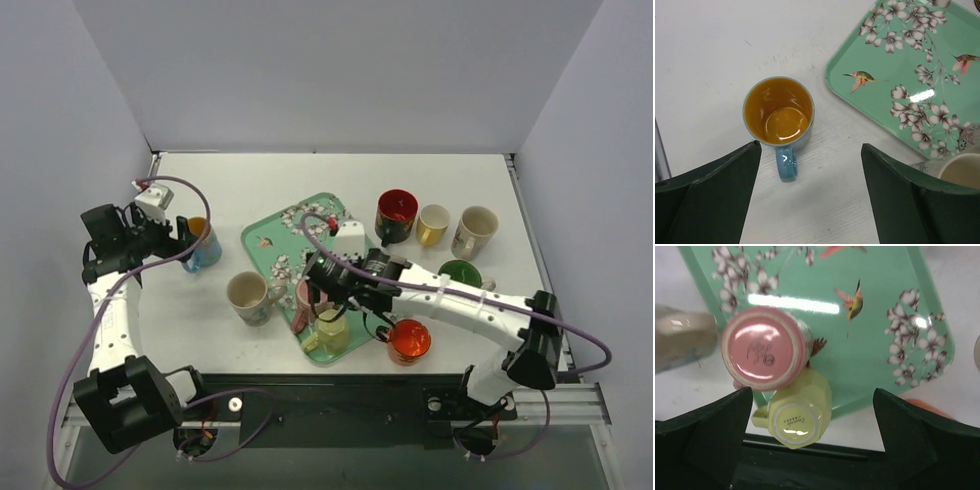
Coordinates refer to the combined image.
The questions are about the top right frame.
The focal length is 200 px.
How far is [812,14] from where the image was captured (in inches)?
15.61

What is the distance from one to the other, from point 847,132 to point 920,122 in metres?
0.132

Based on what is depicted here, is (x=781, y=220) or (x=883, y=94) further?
(x=883, y=94)

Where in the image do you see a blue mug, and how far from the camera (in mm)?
[779, 112], 338 mm

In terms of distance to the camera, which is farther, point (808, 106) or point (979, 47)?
point (979, 47)

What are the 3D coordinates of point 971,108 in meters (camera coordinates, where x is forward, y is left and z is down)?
(0.363, -0.286, -0.029)

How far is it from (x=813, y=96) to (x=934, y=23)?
29.3cm

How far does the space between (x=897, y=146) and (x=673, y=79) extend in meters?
0.414

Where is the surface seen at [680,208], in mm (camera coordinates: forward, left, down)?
(66, 45, 28)

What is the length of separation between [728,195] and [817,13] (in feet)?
1.302

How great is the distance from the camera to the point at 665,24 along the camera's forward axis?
0.376 m

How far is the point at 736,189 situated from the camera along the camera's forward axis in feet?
0.355

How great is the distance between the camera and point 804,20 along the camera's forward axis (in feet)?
1.288

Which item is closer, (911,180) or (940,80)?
(911,180)

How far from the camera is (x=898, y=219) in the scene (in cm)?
8.2

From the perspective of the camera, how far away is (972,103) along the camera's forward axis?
14.38 inches

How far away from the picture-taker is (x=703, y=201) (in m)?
0.078

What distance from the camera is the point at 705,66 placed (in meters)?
0.362
